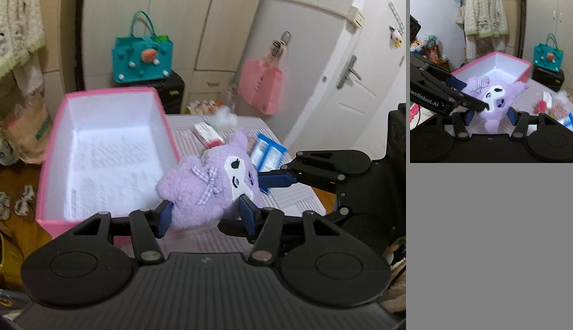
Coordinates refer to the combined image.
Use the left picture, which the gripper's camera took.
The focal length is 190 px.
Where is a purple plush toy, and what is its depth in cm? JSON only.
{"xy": [203, 188], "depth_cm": 15.2}
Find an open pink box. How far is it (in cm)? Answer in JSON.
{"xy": [123, 156], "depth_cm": 37.7}
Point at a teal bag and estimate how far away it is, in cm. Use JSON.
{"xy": [143, 60], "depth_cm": 77.2}
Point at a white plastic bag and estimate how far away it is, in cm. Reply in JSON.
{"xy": [225, 119], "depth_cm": 49.9}
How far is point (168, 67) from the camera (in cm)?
88.6
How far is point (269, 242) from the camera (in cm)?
6.8
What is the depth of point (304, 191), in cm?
43.9
